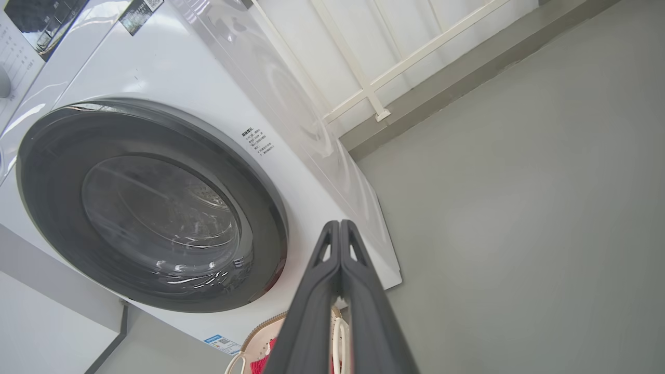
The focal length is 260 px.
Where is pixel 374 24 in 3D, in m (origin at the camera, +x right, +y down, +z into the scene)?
(0.188, -0.802, 1.117)

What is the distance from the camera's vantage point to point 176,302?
0.582 m

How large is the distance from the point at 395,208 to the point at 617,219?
0.516 metres

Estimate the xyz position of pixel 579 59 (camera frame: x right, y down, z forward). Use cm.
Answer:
(82.7, -48.7, 80.4)

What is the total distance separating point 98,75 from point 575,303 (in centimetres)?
80.3

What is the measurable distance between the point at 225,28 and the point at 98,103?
22.7cm

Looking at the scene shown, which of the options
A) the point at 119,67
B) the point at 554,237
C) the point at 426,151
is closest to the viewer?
the point at 119,67

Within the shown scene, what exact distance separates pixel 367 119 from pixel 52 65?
3.930 ft

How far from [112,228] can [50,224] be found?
98 mm

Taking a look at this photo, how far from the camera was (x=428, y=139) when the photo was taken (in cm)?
103.8

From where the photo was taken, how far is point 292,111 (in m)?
0.525

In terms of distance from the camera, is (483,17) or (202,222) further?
(483,17)

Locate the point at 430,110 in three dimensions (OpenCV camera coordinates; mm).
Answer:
(444, -428, 1144)

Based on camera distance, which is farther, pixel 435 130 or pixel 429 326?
pixel 435 130

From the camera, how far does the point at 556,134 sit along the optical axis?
65.4cm

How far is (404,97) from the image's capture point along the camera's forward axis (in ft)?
4.266

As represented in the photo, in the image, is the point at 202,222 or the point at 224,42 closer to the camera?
the point at 224,42

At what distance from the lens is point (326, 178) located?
0.501 m

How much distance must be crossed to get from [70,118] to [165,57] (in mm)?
164

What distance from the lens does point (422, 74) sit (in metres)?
1.282

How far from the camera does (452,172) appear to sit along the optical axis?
80.6cm

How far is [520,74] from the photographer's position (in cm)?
96.2

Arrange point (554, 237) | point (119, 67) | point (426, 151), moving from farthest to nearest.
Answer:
1. point (426, 151)
2. point (554, 237)
3. point (119, 67)
